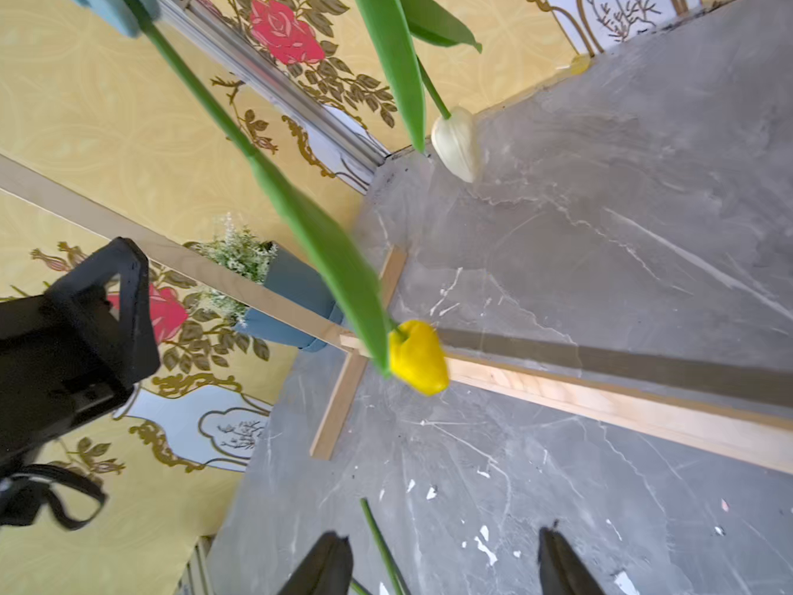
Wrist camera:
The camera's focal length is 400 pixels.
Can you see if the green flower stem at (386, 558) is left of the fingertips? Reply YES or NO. YES
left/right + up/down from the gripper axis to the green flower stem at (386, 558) left 0.042 m, down 0.239 m
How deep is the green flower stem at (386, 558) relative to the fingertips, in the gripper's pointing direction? 0.166 m
